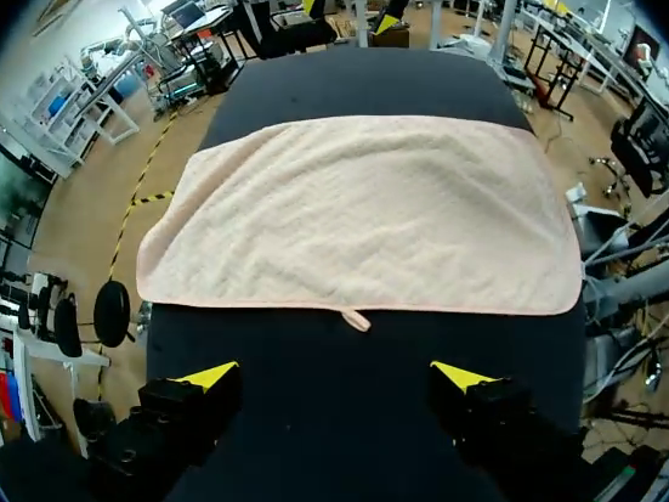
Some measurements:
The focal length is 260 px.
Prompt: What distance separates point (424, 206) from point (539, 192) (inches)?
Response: roughly 8.6 inches

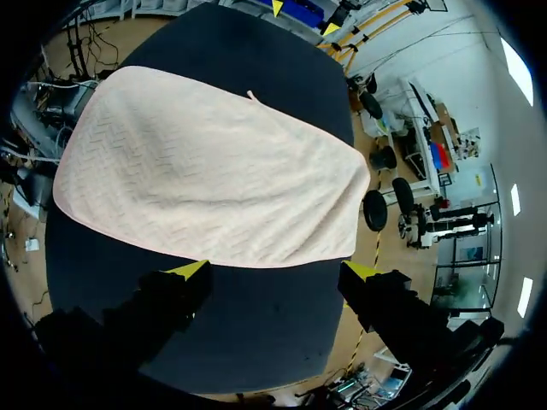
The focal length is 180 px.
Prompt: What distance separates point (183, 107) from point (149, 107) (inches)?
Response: roughly 2.9 inches

